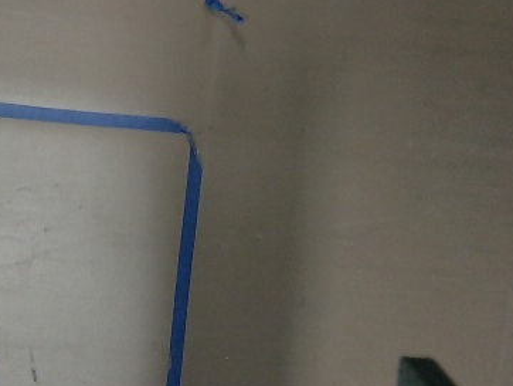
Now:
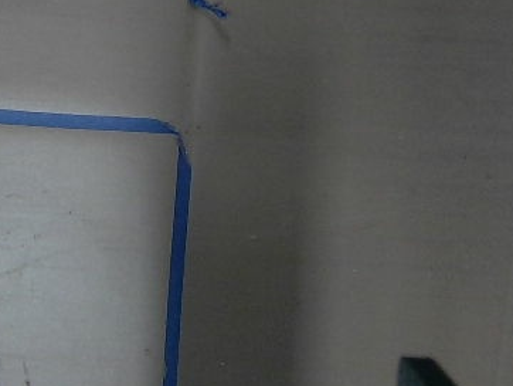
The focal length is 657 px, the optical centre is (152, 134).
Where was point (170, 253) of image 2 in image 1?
[178, 250]
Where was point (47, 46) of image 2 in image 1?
[62, 42]
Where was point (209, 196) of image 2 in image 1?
[218, 196]
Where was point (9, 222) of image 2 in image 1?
[19, 215]
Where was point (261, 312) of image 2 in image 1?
[264, 310]
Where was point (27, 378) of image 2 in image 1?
[33, 367]
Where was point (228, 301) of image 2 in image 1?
[233, 298]
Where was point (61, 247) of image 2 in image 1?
[70, 241]
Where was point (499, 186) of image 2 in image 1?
[503, 195]
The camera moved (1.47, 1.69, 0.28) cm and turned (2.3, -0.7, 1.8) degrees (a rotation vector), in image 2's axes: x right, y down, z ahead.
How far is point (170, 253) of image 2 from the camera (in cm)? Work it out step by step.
In image 1: (178, 250)
Lens distortion: small
Corrected for the turn = (178, 250) rotated by (-2.3, 0.7, -1.8) degrees = (190, 276)
Shift in y = 276 - 253 = 23 px
Pixels from centre = 276 - 134 = 142 px
Depth = (focal length · move down - pixels from centre · move ahead) / shift = (657 · 1.69 - 142 · 0.28) / 23 = (1110.33 - 39.76) / 23 = 1070.57 / 23 = 46.5 cm
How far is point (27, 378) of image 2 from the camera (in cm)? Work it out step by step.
In image 1: (33, 367)
Lens distortion: small
Corrected for the turn = (33, 367) rotated by (-2.3, 0.7, -1.8) degrees = (47, 400)
Shift in y = 400 - 378 = 22 px
Pixels from centre = 400 - 134 = 266 px
Depth = (focal length · move down - pixels from centre · move ahead) / shift = (657 · 1.69 - 266 · 0.28) / 22 = (1110.33 - 74.48) / 22 = 1035.85 / 22 = 47.1 cm
